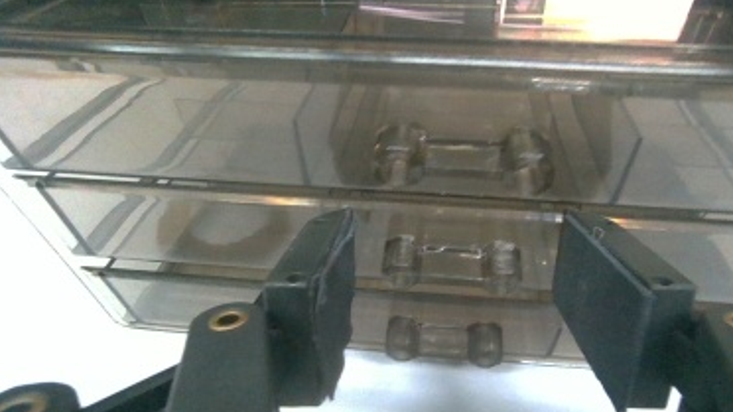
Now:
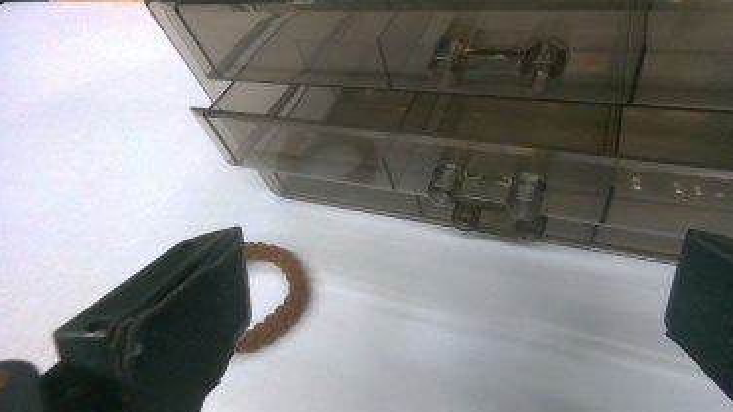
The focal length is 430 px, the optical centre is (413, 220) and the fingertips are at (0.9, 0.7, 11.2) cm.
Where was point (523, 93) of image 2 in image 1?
[506, 194]
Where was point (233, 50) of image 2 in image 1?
[55, 128]
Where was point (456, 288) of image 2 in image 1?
out of view
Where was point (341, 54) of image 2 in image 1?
[234, 138]
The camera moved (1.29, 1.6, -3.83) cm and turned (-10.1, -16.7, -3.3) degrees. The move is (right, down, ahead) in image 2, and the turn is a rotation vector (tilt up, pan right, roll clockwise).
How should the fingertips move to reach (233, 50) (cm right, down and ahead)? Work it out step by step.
Match in image 1: (55, 128)
Lens distortion: small, but the shift is too small to rely on once the turn is undone
Estimated depth ≈ 14.7 cm
Right of the camera = (x − centre x) × depth / focal length = (233 − 413) × 14.7 / 430 = -6.2 cm
Down from the camera = (y − centre y) × depth / focal length = (50 − 220) × 14.7 / 430 = -5.8 cm
Offset = (right, down, depth) − fingertips = (-6.2, -5.8, 14.7) − (0.9, 0.7, 11.2) = (-7.1, -6.5, 3.5) cm
Would closing now pinch that exact spot? no
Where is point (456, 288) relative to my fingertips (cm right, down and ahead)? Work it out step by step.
Match in image 1: out of view, so can't triangulate
Estimated depth ≈ 17.2 cm
Right of the camera = (x − centre x) × depth / focal length = (456 − 413) × 17.2 / 430 = 1.7 cm
Down from the camera = (y − centre y) × depth / focal length = (288 − 220) × 17.2 / 430 = 2.7 cm
Offset = (right, down, depth) − fingertips = (1.7, 2.7, 17.2) − (0.9, 0.7, 11.2) = (0.8, 2.0, 6.0) cm
Would closing now pinch that exact spot? no
